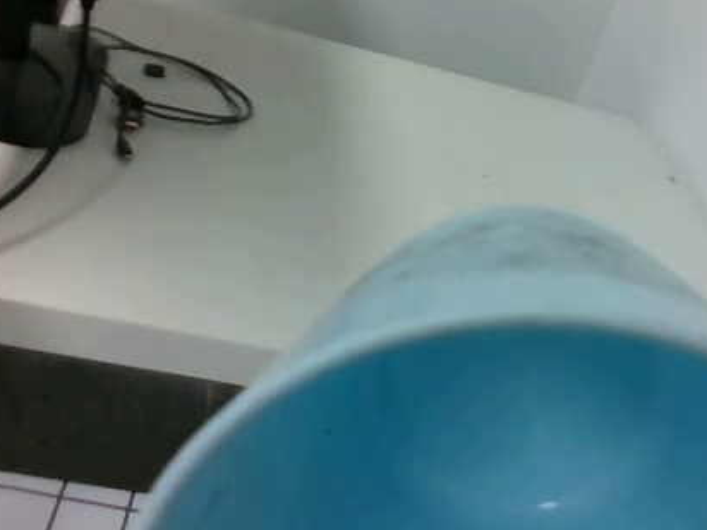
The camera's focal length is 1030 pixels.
camera depth of point column 304, row 211: 0.78 meters
measured distance point column 592, row 86 to point column 196, row 211: 0.57 meters
real distance point column 304, row 211 to point column 493, row 115: 0.30 meters
point column 522, row 124 / point column 45, row 489 distance: 0.57 meters
estimated depth of point column 522, row 124: 1.00 meters
